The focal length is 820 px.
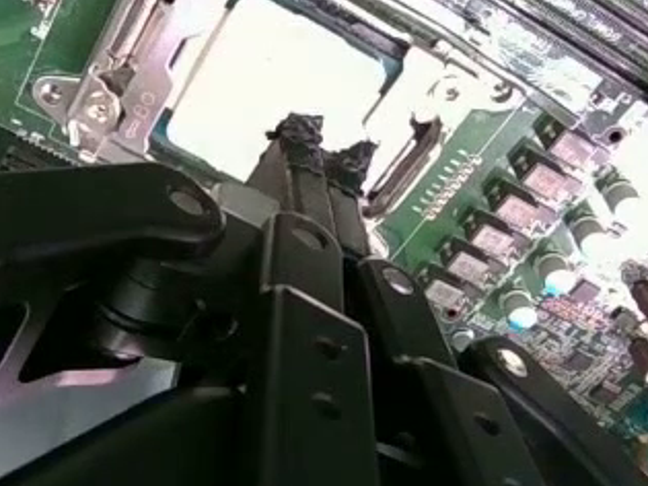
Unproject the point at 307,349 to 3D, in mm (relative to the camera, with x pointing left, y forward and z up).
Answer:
(2, 90, -12)

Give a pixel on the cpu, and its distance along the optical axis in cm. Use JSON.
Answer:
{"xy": [274, 77], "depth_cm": 18.7}

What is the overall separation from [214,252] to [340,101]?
8.8 cm

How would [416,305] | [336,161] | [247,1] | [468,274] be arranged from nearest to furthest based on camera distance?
[416,305] < [336,161] < [247,1] < [468,274]

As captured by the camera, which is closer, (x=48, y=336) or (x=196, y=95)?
(x=48, y=336)

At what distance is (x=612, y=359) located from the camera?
0.828ft

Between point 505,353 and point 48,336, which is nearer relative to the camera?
point 48,336

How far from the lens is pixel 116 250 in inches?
3.85

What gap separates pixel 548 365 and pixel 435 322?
14.2cm

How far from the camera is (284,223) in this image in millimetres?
121

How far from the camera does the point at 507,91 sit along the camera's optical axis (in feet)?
0.66

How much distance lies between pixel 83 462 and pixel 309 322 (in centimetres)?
3.3

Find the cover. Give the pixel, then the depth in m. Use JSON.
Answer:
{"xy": [124, 54], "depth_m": 0.185}

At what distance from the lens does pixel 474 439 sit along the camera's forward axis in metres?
0.09

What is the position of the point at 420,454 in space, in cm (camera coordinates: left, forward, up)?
(-1.1, 9.4, -2.4)

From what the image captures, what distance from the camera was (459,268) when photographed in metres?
0.22

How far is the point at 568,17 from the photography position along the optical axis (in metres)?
0.19

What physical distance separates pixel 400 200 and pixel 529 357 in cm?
8.4

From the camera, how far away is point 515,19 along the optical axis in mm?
189
